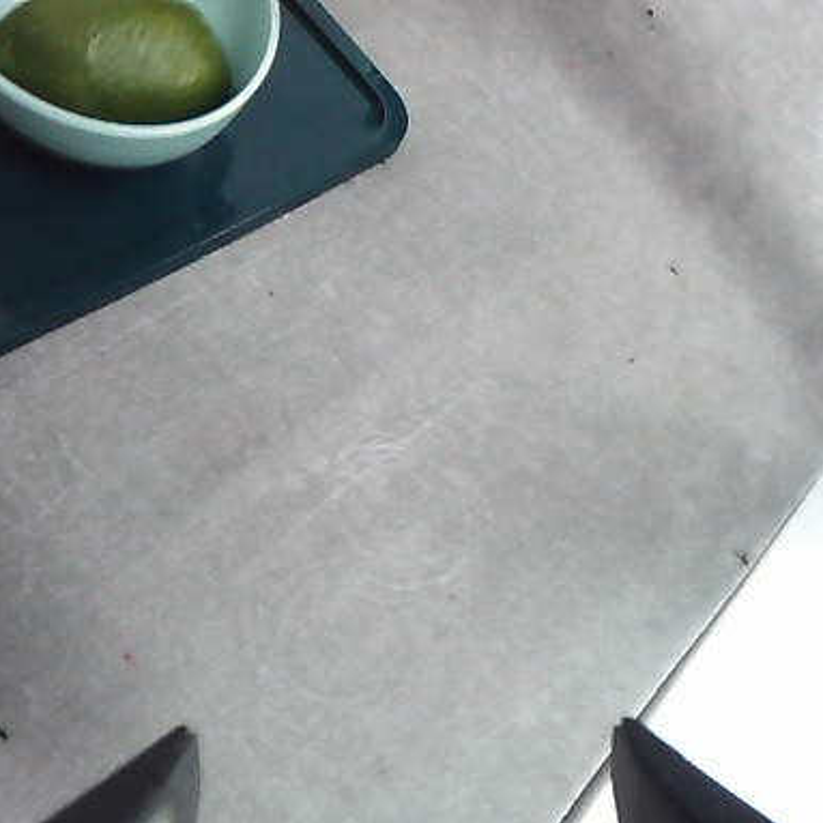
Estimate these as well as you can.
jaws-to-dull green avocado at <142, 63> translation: 96 millimeters left, 100 millimeters up, 281 millimeters forward
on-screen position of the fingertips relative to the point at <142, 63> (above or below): below
